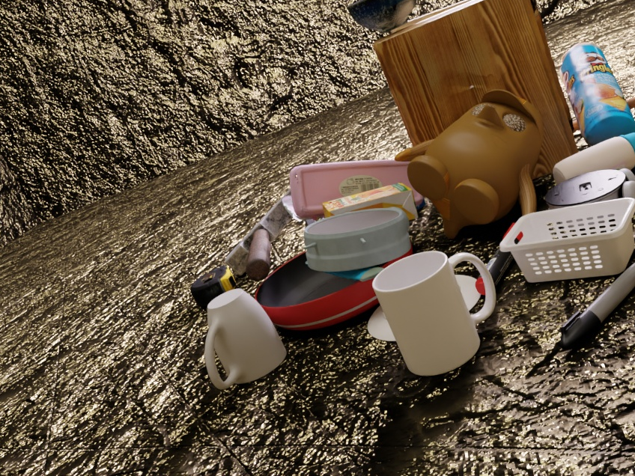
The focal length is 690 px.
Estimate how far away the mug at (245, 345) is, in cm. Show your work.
Opposite edges: (241, 288), (241, 384)
Actual size across the view ≈ 10.6 cm
Size in pixels = 384 - 288 = 96 px
Distance = focal length * actual size / size in pixels = 690 * 10.6 / 96 = 76.2 cm
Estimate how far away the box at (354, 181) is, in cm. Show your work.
Opposite edges: (291, 193), (410, 183)
Actual size across the view ≈ 17.8 cm
Size in pixels = sqrt((410 - 291)^2 + (193 - 183)^2) = 119 px
Distance = focal length * actual size / size in pixels = 690 * 17.8 / 119 = 103.2 cm
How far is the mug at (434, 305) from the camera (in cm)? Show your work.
Opposite edges: (415, 253), (462, 365)
Actual size across the view ≈ 11.4 cm
Size in pixels = sqrt((462 - 415)^2 + (365 - 253)^2) = 121 px
Distance = focal length * actual size / size in pixels = 690 * 11.4 / 121 = 65.0 cm
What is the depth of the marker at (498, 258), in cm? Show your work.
Opposite edges: (515, 222), (475, 287)
Actual size across the view ≈ 8.6 cm
Size in pixels = sqrt((515 - 475)^2 + (287 - 222)^2) = 76 px
Distance = focal length * actual size / size in pixels = 690 * 8.6 / 76 = 78.1 cm
